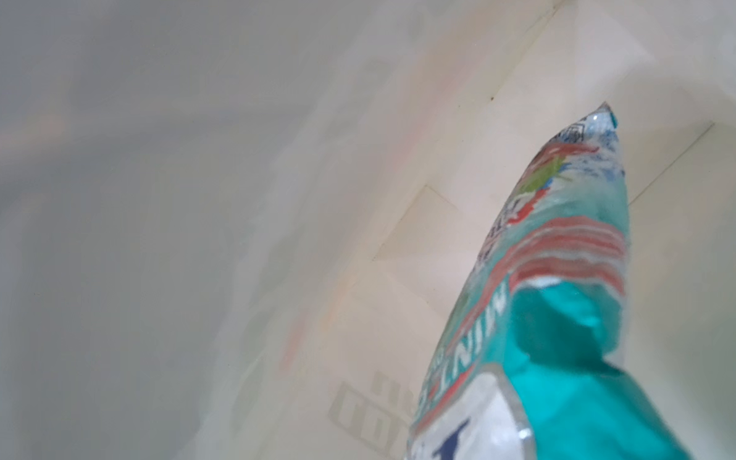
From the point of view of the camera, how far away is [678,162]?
0.248 metres

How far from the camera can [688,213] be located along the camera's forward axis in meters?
0.234

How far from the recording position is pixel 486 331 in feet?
0.271

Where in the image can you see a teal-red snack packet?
(562, 410)

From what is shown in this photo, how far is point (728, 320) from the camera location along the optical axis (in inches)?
7.86

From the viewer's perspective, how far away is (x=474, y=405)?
0.237 feet

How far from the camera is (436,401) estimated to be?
0.278 feet
